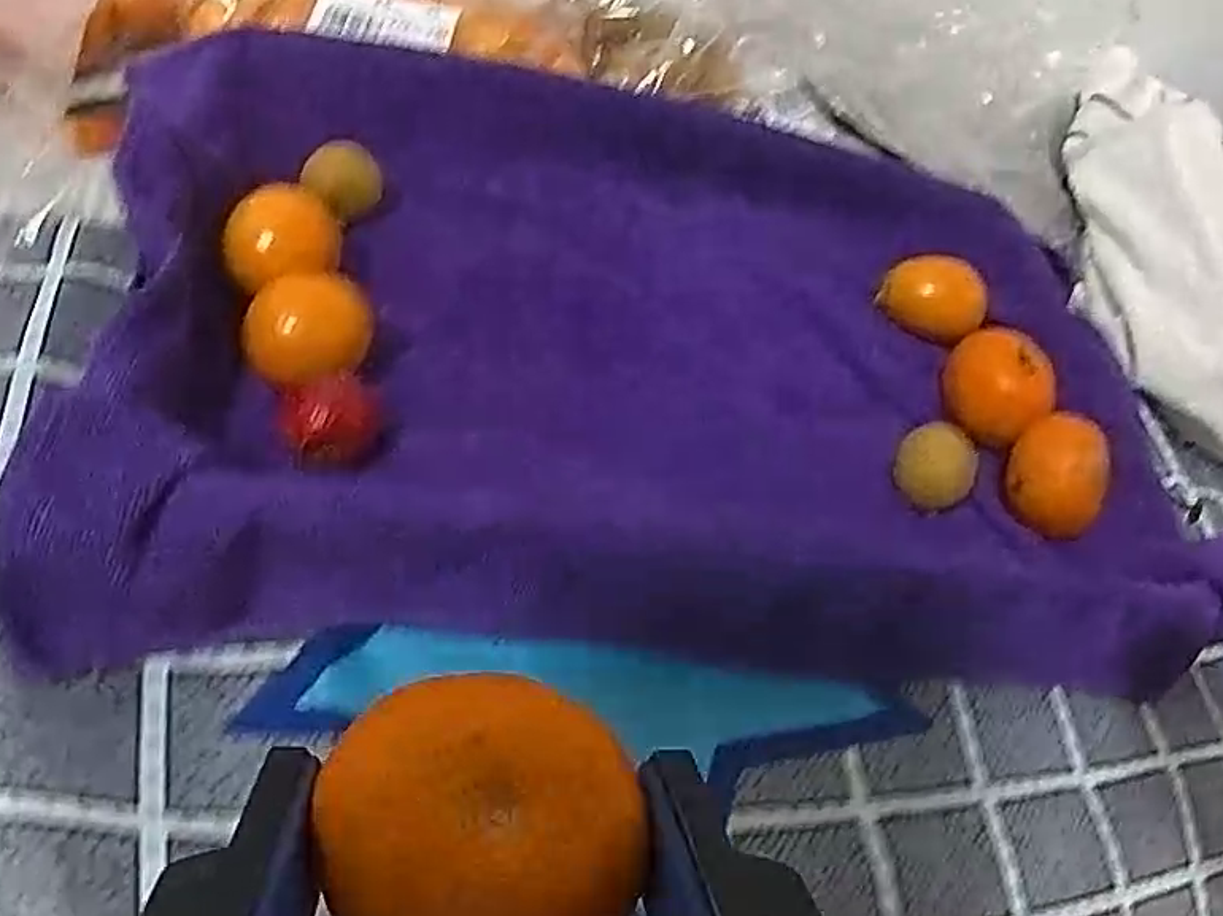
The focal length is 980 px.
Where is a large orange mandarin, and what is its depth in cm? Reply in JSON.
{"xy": [480, 832], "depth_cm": 9.7}
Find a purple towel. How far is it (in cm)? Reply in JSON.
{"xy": [639, 367], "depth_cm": 29.2}
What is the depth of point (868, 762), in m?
0.233
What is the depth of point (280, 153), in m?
0.299
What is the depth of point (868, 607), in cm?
22.9
